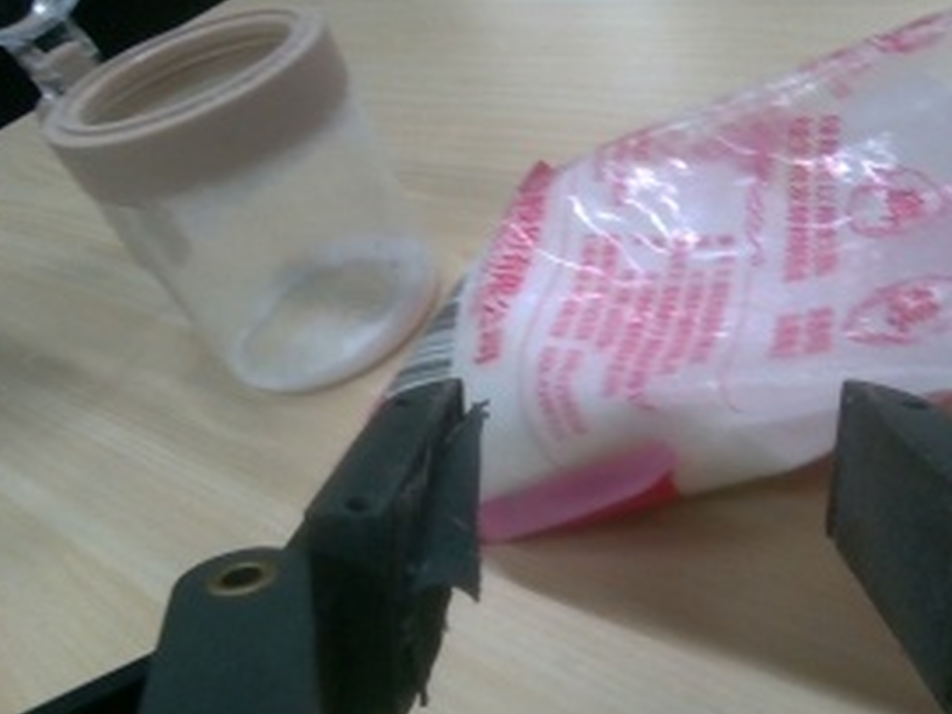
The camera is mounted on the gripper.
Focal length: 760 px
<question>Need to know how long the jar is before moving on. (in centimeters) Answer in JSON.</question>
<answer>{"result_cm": 11.5}</answer>
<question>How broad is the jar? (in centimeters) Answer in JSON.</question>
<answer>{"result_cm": 7.4}</answer>
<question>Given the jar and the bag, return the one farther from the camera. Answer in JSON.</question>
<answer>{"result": "jar"}</answer>
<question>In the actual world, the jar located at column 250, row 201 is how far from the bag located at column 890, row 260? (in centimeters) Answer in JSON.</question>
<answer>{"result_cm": 15.7}</answer>
